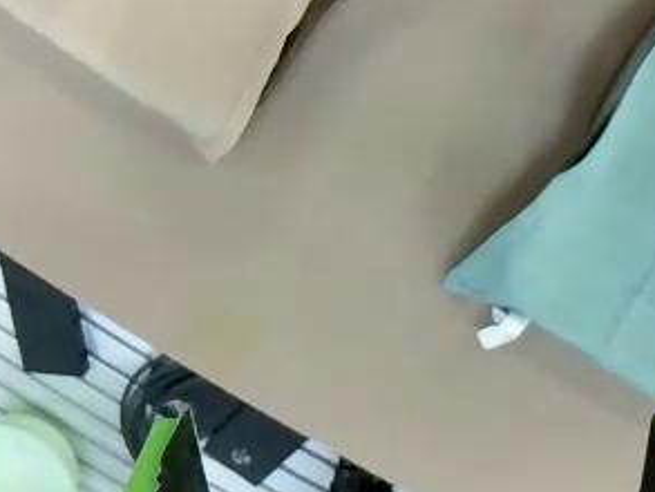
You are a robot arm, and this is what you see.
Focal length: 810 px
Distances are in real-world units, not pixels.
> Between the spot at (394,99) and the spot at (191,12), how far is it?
approx. 111 millimetres
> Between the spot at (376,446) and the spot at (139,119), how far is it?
approx. 240 millimetres
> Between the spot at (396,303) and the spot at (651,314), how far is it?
approx. 140 millimetres
